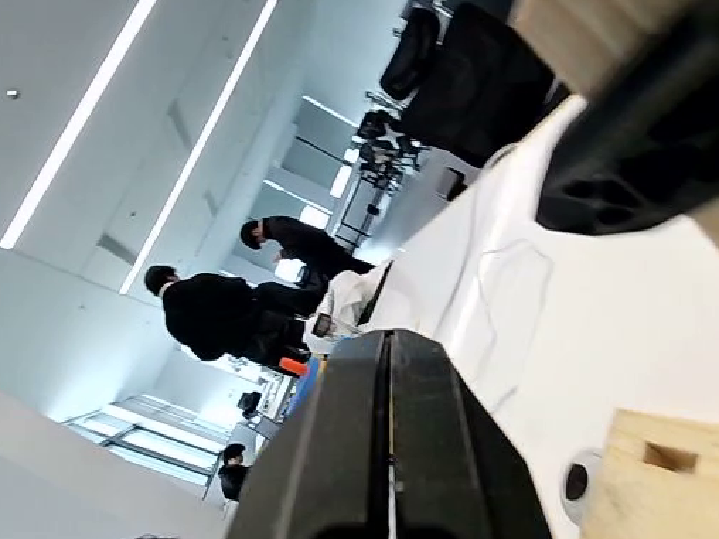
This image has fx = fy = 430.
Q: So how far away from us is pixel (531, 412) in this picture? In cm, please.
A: 40.5 cm
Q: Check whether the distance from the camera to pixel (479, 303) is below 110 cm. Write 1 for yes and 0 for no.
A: 1
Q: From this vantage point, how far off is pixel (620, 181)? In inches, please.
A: 3.5 in
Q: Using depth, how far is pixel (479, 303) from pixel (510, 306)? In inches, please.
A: 3.8 in
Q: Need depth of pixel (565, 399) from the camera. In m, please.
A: 0.369 m
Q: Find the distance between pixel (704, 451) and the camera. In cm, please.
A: 21.6 cm
